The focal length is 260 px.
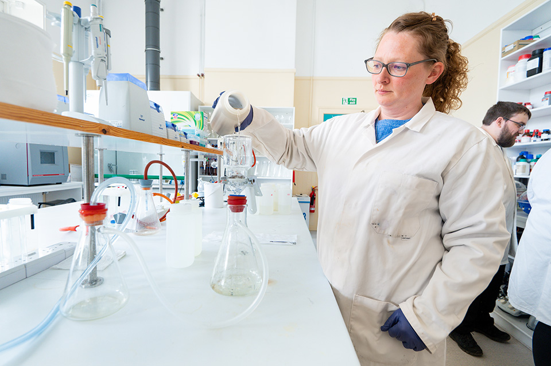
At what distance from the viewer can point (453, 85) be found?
3.34ft

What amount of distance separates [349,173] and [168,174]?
3766 mm

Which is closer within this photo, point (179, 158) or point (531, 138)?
point (531, 138)

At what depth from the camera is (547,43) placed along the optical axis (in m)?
2.20

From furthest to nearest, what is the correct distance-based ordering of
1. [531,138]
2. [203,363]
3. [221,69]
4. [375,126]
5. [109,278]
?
[221,69] > [531,138] > [375,126] > [109,278] > [203,363]

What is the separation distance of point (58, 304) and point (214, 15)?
4471 millimetres

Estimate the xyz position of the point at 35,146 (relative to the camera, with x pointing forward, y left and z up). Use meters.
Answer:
(2.71, 2.47, 0.38)

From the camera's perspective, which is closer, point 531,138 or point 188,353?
point 188,353

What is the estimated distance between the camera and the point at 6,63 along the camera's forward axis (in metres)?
0.53

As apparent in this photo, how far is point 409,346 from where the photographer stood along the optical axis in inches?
31.9

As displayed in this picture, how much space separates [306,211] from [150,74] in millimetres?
3184

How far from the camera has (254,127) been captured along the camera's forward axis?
107 centimetres

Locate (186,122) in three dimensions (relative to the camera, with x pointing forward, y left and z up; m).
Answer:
(3.62, 1.22, 0.84)

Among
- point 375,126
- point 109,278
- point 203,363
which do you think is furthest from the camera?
point 375,126

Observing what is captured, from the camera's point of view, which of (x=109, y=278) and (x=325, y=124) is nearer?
(x=109, y=278)

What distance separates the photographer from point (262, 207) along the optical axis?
183cm

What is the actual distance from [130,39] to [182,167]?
7.87ft

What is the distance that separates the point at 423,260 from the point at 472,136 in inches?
16.6

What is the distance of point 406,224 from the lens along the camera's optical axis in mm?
847

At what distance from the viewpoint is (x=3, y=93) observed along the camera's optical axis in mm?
528

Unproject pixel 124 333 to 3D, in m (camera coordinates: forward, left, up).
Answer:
(0.55, 0.32, -0.31)

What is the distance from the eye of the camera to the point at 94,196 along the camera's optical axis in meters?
0.65

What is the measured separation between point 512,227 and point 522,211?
2.26 feet
